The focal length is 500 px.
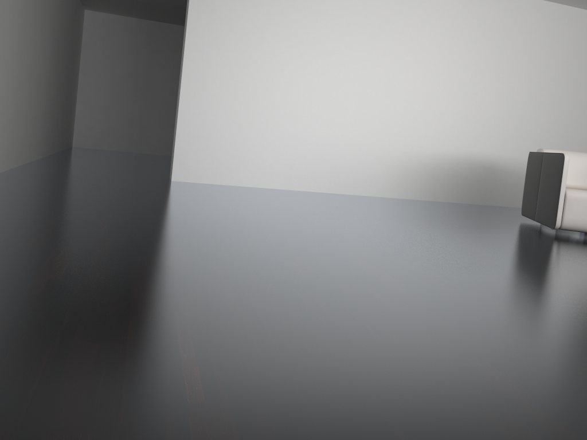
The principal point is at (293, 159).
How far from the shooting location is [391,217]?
4047mm

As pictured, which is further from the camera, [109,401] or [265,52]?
[265,52]

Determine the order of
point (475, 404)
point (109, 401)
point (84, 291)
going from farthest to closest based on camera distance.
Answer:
point (84, 291) → point (475, 404) → point (109, 401)

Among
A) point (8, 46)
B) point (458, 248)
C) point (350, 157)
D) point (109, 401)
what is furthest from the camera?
point (350, 157)

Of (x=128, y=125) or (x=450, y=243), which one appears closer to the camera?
(x=450, y=243)

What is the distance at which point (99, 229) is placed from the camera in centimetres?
248

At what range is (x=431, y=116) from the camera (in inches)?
224

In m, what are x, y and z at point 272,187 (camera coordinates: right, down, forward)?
(-0.22, 0.29, 5.23)

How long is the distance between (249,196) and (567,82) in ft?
14.3

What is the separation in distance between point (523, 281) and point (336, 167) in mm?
3154

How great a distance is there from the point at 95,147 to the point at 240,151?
4.36m

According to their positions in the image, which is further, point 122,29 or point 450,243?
point 122,29

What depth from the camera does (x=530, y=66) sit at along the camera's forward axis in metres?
6.03

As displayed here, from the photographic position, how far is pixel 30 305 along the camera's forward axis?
4.69 feet

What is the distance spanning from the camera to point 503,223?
4423 millimetres

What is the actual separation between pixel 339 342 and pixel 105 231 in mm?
1483

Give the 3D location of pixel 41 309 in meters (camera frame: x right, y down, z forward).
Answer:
(-0.70, 0.42, 1.41)

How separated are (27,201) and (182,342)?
216 cm

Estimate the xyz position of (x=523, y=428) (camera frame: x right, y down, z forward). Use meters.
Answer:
(0.48, 0.56, 1.05)

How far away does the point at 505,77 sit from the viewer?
5.94 metres

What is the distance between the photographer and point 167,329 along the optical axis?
1.36 meters

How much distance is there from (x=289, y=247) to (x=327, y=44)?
3222mm

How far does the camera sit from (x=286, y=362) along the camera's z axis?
4.06ft
